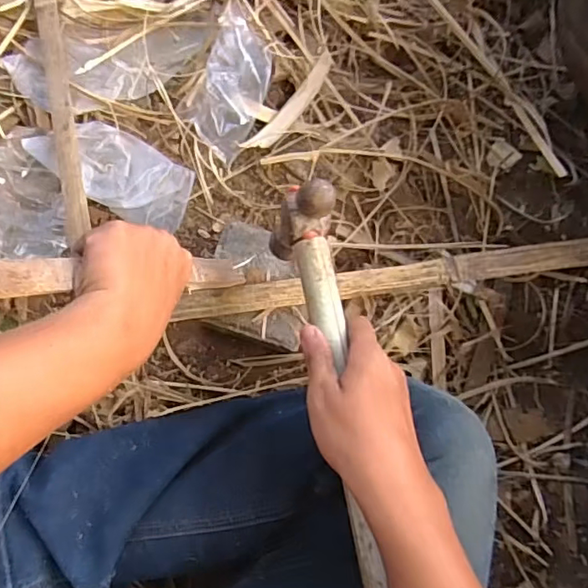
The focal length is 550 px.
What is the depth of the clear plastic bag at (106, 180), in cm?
54.7
